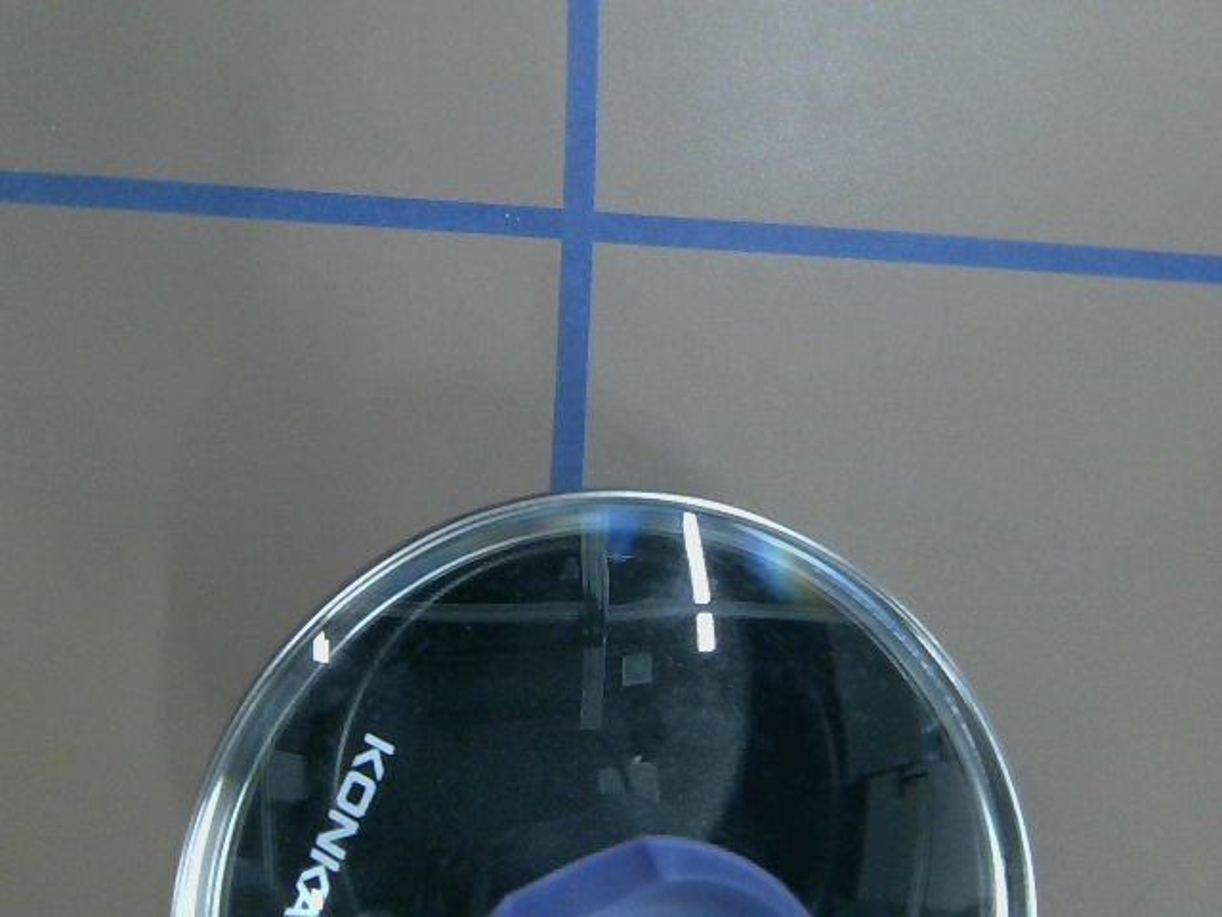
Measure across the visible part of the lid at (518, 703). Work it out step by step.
Actual span ≈ 16.7 cm
Opposite edges: (243, 703), (974, 703)
Span in pixels = 974 - 243 = 731 px
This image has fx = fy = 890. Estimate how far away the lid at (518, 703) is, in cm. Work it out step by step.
Distance = focal length · actual span / span in pixels = 890 · 16.7 / 731 = 20.3 cm
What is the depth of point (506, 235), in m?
0.281
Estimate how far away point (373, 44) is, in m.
0.282
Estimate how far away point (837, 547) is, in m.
0.282
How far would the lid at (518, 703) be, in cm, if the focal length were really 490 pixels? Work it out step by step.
Distance = focal length · actual span / span in pixels = 490 · 16.7 / 731 = 11.2 cm
